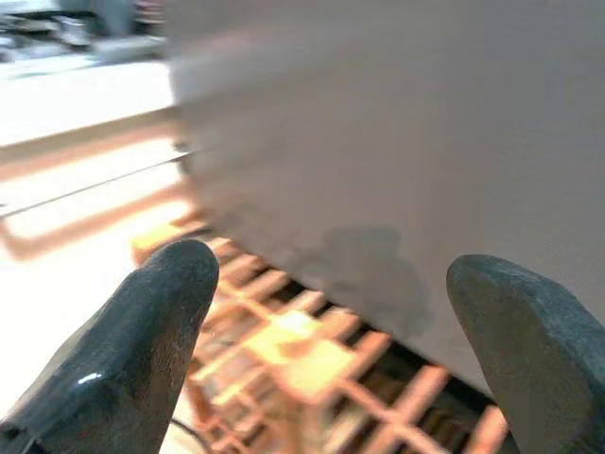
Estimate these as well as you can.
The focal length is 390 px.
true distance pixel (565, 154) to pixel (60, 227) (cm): 40.5
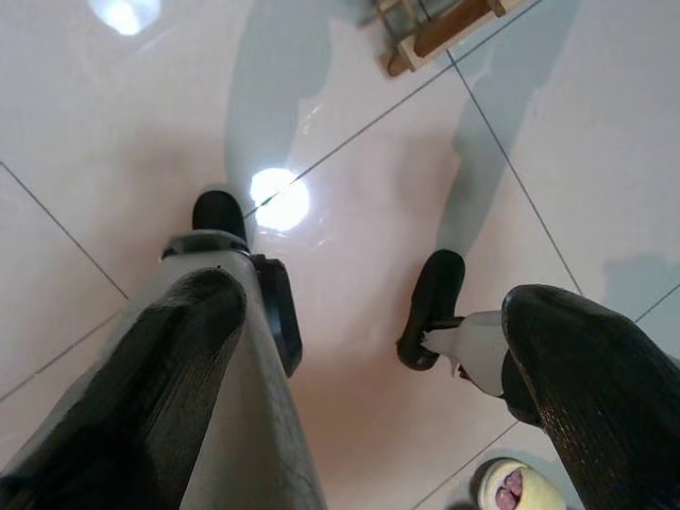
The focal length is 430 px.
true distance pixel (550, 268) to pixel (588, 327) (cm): 71.8
